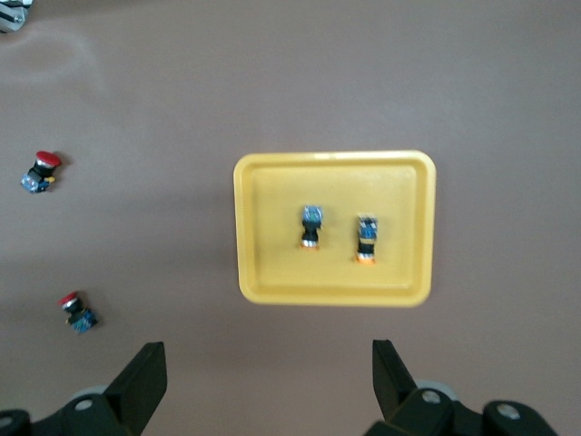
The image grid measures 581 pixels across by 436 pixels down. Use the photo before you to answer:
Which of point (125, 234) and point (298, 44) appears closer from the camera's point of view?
point (298, 44)

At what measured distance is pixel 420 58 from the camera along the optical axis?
563 millimetres

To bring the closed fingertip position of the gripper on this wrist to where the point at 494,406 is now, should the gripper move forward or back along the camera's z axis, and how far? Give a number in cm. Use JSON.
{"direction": "back", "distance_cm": 6.5}

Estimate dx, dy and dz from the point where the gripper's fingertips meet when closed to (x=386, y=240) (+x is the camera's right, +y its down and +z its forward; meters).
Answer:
(0.176, -0.023, 0.457)

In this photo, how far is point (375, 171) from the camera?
602mm

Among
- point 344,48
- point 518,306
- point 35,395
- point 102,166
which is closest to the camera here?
point 344,48

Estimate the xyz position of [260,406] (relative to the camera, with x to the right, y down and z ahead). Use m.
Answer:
(-0.064, 0.376, 0.703)

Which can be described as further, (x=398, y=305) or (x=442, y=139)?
(x=398, y=305)

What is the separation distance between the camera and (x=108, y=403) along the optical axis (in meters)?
0.109

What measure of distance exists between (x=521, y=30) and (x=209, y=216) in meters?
0.595

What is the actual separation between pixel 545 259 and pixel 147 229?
28.02 inches

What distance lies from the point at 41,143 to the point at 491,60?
0.809 meters

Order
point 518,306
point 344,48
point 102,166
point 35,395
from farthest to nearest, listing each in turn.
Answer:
point 35,395 → point 102,166 → point 518,306 → point 344,48

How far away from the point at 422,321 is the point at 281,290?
262mm

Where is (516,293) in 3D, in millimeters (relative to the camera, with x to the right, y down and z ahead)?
(390, 130, 608)

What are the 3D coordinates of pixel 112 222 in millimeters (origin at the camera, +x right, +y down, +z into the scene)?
(-347, 7, 673)

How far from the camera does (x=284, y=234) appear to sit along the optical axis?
2.099ft

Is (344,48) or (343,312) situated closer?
(344,48)

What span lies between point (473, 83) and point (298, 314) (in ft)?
1.632

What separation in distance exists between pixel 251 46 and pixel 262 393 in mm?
648

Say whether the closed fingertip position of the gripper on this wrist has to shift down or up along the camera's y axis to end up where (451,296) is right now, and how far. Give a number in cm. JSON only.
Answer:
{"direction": "down", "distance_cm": 7.7}

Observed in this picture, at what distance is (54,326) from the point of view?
72.7 centimetres

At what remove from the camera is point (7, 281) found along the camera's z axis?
2.365ft

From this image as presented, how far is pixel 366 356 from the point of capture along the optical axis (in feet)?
2.161

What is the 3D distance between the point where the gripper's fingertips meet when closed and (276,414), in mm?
633

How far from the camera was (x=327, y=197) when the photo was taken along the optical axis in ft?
2.034

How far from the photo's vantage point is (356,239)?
626 millimetres
